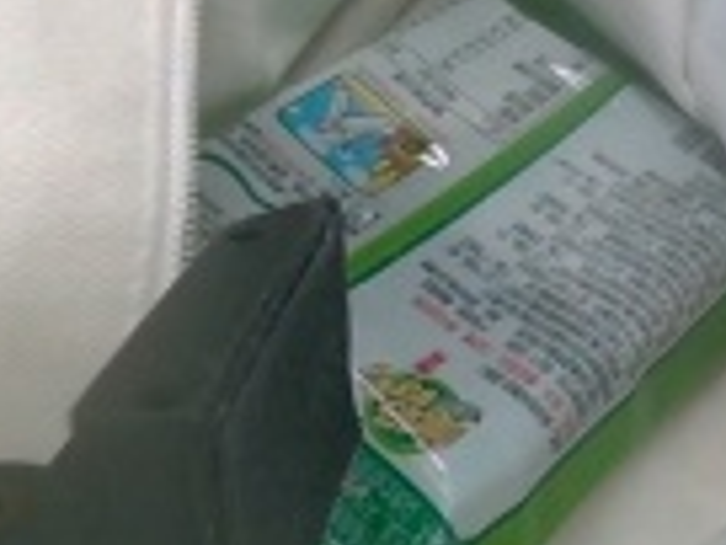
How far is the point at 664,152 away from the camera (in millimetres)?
223

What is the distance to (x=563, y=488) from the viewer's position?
0.19 metres

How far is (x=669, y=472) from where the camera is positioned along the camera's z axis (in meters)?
0.21

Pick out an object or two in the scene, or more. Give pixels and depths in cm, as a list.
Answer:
- green snack packet (509, 264): 20.5 cm

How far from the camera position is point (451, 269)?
8.04 inches

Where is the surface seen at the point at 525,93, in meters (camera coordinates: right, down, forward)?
(0.034, -0.037, 0.234)

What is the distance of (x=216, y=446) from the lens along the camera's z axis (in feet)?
0.22

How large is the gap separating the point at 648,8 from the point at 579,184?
0.128 ft

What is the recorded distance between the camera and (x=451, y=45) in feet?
0.79

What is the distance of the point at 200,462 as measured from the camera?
67 millimetres

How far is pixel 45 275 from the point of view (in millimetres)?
136

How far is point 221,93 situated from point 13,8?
0.10 m

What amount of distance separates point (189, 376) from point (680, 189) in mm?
162

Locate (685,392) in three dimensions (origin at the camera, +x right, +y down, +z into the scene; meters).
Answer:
(0.059, 0.022, 0.207)
